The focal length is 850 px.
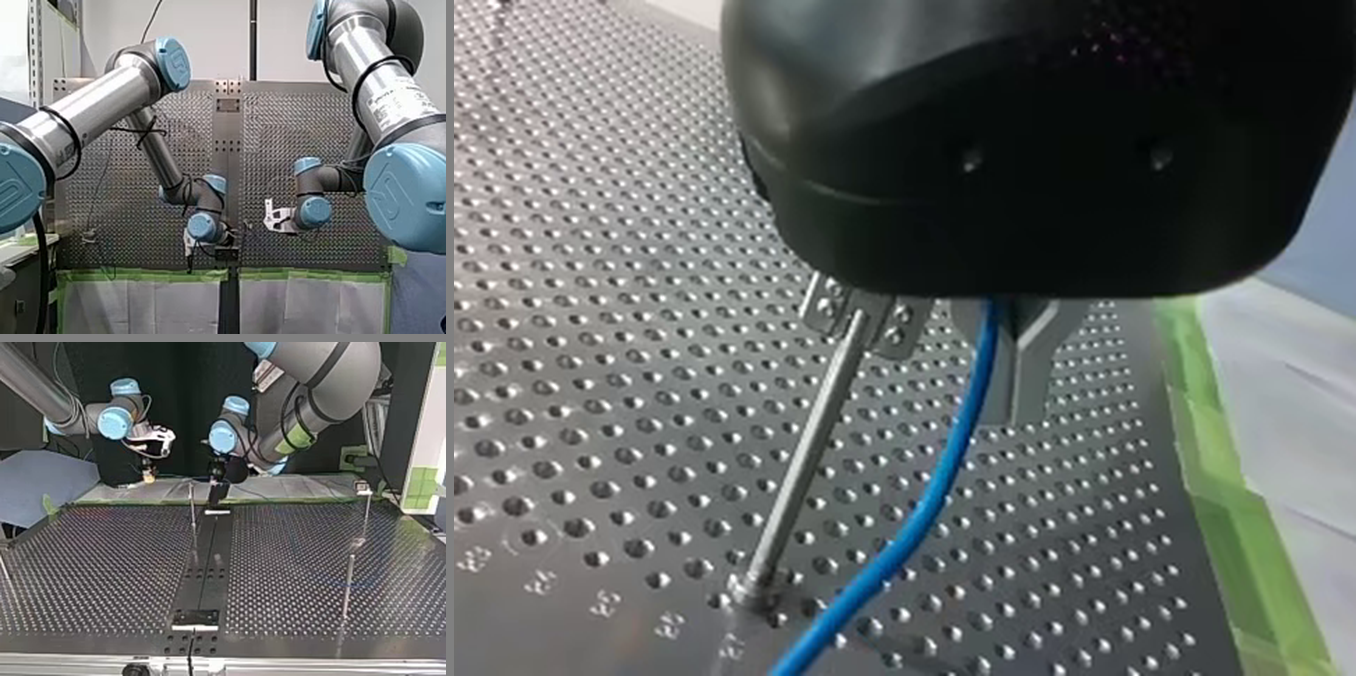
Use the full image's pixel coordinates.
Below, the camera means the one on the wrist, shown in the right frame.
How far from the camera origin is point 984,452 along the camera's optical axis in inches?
15.84

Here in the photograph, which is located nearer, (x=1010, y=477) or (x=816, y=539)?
(x=816, y=539)

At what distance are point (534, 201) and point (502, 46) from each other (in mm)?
221

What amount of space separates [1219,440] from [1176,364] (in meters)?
0.086

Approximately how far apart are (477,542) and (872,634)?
127mm

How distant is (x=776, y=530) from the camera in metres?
0.269

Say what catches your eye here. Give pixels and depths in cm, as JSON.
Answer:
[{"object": "upright post", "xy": [804, 471], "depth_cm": 25.8}]

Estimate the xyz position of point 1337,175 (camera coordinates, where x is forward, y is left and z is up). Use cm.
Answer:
(105.7, -54.1, 20.3)

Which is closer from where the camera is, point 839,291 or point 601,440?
point 839,291

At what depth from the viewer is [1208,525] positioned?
0.418 metres

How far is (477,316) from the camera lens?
353mm

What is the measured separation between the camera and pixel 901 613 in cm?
30.2

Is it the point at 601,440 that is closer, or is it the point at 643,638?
the point at 643,638

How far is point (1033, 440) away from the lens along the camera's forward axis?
1.394 ft

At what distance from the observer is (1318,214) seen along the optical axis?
989 mm

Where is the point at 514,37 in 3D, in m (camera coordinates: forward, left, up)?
(0.625, 0.274, 0.211)

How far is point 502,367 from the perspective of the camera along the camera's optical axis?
334 mm

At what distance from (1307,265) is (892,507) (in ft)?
2.439
